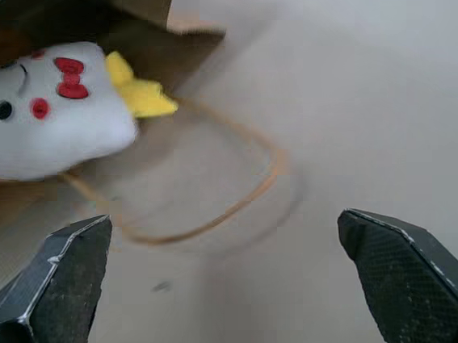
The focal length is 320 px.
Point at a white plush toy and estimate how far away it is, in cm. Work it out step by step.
Pixel: (48, 113)
Edge pixels: (7, 66), (47, 175)
Span in pixels = sqrt((47 - 7)^2 + (175 - 66)^2) = 116 px
Real span: about 5.9 cm
Depth = focal length * real span / span in pixels = 320 * 5.9 / 116 = 16.3 cm
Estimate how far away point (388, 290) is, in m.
0.076
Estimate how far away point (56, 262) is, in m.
0.065
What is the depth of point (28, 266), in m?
0.066
